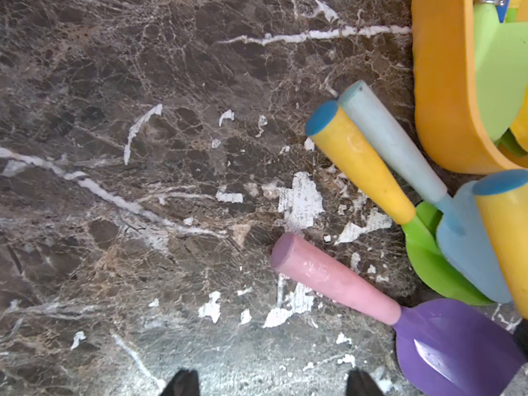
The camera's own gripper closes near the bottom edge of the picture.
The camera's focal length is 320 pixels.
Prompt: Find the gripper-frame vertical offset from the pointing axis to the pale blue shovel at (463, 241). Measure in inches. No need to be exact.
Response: 2 inches down

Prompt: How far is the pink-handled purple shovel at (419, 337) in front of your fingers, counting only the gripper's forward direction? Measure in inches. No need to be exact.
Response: 4 inches

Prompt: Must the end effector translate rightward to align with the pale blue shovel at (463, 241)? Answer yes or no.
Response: Yes

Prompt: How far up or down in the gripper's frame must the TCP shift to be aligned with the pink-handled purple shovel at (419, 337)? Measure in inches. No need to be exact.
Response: 4 inches down

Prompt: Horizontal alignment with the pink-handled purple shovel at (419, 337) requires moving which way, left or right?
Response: Right

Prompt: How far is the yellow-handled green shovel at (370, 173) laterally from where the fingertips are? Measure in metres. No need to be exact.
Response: 0.06 metres right

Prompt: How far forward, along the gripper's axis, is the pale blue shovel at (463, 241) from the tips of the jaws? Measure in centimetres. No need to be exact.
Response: 14 centimetres

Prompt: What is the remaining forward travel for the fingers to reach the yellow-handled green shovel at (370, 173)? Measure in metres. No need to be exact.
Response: 0.13 metres

